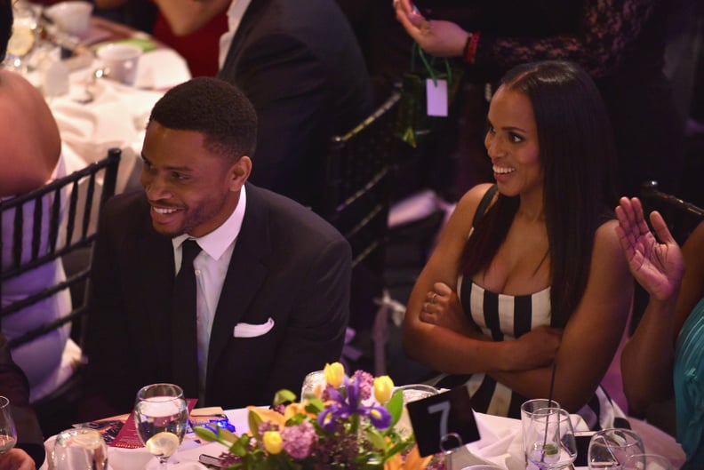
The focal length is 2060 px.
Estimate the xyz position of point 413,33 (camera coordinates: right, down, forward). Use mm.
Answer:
(188, -615, 6277)

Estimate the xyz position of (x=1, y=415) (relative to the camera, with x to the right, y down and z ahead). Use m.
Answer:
(-0.68, 0.35, 3.98)

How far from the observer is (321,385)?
3.53 meters

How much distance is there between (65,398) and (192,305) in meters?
1.14

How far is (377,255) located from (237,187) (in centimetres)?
263

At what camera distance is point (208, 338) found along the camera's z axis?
5309 mm

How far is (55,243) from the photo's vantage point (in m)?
6.04

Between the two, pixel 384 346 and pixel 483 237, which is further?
pixel 384 346

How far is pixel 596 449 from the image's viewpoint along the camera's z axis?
13.1 ft

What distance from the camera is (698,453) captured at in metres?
4.68

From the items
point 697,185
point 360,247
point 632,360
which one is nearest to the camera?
point 632,360

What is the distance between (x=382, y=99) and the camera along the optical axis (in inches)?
349

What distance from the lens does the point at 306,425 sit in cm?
314

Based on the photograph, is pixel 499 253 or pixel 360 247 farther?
pixel 360 247

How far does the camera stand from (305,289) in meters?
5.20

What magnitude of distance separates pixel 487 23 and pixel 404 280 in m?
3.56

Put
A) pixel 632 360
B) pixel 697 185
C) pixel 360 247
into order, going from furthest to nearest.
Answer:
pixel 697 185 → pixel 360 247 → pixel 632 360

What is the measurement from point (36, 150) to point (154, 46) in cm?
330

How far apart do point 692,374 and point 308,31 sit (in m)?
2.60

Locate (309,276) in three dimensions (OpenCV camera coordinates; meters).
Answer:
(-0.11, 0.11, 5.19)

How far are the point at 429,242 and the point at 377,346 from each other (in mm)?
1533

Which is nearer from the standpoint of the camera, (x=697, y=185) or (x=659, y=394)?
(x=659, y=394)

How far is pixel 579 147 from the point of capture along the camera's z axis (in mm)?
5051
